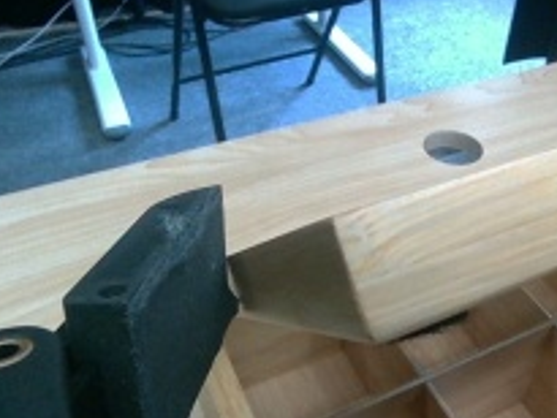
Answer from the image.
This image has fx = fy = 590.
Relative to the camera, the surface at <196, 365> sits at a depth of 0.087 meters.
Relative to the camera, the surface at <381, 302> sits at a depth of 0.065 meters.
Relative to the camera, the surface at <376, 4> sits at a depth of 1.316 meters.
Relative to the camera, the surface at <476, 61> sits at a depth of 1.800 meters.
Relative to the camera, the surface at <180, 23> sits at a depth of 1.296 meters.
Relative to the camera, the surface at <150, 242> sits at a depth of 0.083 meters.
